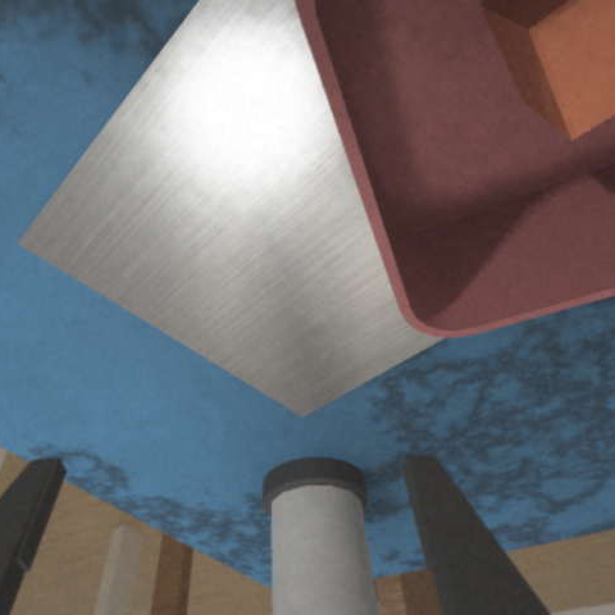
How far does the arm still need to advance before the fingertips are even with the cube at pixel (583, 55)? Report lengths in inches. Close to 3.8 in.
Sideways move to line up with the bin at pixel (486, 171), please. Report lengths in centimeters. Looks like 10.6 cm to the right.
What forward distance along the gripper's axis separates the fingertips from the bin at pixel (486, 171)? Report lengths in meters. Still 0.141 m.
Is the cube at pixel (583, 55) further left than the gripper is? no
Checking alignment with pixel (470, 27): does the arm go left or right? Right!
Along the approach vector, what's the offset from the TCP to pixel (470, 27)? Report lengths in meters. 0.138 m from the fingertips.
